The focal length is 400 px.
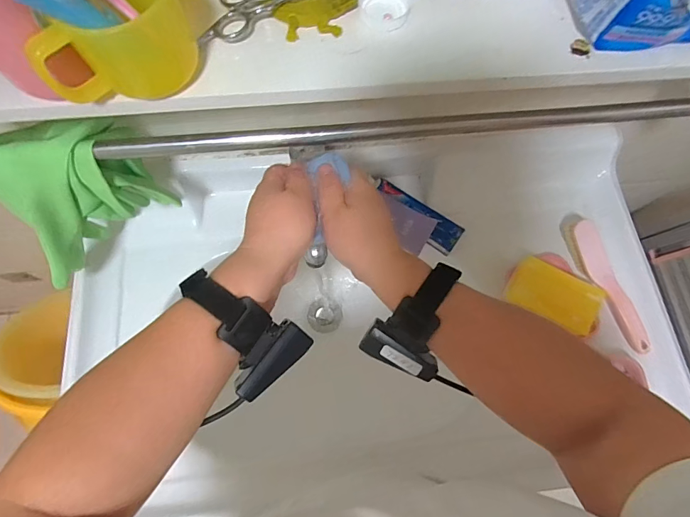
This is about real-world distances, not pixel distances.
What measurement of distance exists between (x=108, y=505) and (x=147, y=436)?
0.038 metres

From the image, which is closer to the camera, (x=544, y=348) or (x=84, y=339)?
(x=544, y=348)

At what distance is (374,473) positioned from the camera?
53.0 centimetres

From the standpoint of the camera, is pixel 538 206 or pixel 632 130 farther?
pixel 632 130

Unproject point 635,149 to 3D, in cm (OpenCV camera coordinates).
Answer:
(64.1, -24.1, 86.6)

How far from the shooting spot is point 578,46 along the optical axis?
12.21 inches

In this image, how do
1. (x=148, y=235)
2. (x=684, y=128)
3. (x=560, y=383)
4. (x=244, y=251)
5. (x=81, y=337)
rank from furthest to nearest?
1. (x=684, y=128)
2. (x=148, y=235)
3. (x=81, y=337)
4. (x=244, y=251)
5. (x=560, y=383)

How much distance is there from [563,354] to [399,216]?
34.2 cm

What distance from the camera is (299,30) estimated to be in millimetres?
303

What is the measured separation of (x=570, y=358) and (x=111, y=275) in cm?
56.8

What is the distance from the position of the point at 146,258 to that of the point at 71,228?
15.8 centimetres

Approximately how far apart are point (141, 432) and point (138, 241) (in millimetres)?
420

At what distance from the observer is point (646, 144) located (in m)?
0.847

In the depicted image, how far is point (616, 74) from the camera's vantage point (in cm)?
31.7

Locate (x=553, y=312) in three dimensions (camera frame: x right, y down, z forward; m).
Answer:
(0.282, 0.073, 0.537)

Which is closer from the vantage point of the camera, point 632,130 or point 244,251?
point 244,251

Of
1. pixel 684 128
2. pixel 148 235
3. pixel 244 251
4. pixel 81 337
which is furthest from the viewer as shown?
pixel 684 128

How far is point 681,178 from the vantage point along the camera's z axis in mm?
824

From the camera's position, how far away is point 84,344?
52.2cm

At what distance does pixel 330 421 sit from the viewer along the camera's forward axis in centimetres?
54.9

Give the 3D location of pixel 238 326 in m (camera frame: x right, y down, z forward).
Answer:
(-0.076, 0.048, 0.285)

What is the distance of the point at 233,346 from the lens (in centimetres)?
28.5

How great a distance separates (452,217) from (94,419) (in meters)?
0.507
